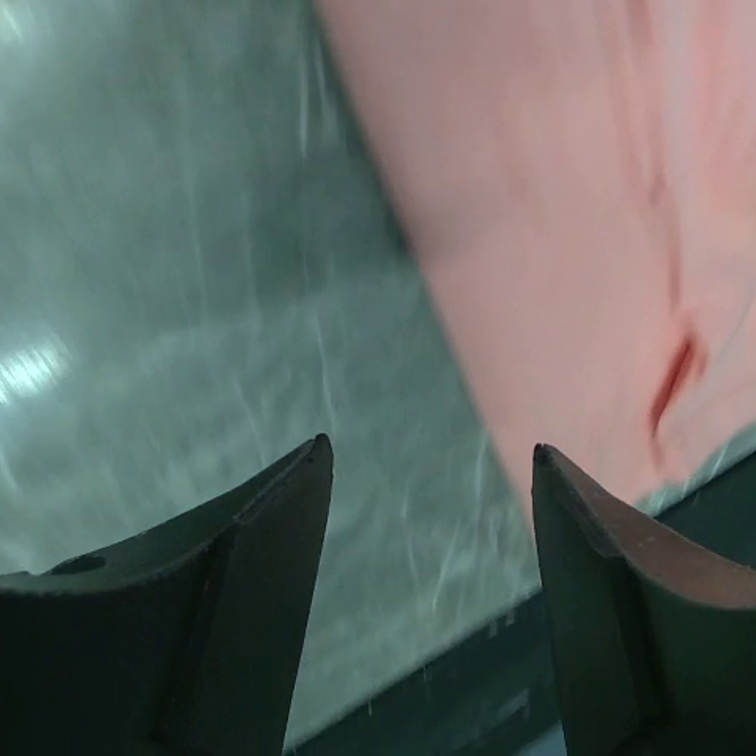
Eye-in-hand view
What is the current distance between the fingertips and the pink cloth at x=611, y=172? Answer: 158 mm
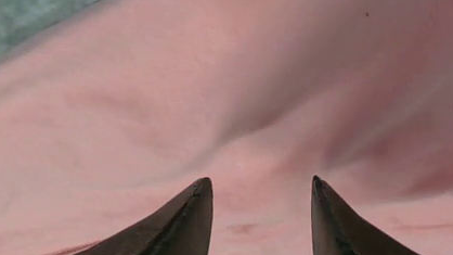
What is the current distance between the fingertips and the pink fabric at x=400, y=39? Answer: 69 mm
